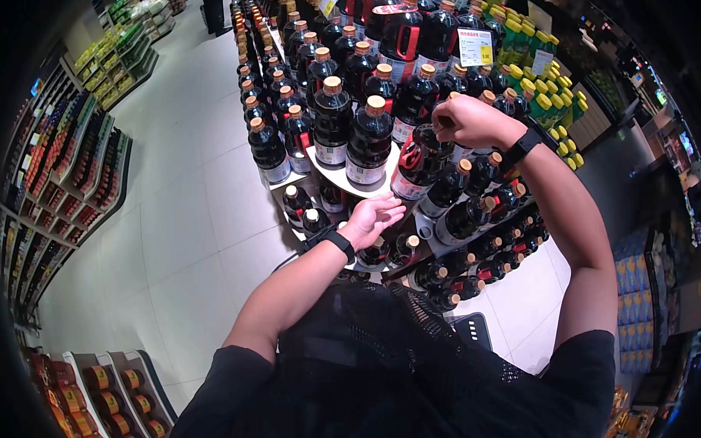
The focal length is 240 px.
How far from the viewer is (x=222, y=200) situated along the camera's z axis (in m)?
1.642

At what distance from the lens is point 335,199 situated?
2.606 ft

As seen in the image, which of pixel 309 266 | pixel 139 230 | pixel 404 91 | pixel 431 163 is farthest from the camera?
pixel 139 230

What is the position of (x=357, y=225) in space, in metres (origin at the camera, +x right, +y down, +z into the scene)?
(0.013, 0.012, 0.464)

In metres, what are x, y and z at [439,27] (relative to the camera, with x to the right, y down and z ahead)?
(0.202, -0.460, 0.408)

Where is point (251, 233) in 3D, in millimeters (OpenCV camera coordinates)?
(-698, 100, 1598)

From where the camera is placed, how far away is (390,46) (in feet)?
1.482

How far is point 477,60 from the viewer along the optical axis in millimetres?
455

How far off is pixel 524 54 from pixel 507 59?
3.99 inches

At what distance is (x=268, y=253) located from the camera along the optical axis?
1538mm

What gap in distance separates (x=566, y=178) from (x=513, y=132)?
100 mm

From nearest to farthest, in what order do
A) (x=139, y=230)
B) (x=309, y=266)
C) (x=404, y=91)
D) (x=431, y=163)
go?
1. (x=309, y=266)
2. (x=431, y=163)
3. (x=404, y=91)
4. (x=139, y=230)

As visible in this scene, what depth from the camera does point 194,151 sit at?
72.82 inches

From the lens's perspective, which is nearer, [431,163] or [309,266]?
[309,266]

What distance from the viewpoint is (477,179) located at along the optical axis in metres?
0.652

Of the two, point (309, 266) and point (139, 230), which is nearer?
point (309, 266)

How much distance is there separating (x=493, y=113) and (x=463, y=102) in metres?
0.048

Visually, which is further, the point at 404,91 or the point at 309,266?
the point at 404,91

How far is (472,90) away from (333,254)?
0.570m

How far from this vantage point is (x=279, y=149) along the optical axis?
69.5 cm

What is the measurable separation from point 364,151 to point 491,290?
4.921 feet

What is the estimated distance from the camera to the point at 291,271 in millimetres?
382

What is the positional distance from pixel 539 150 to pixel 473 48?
1.293ft
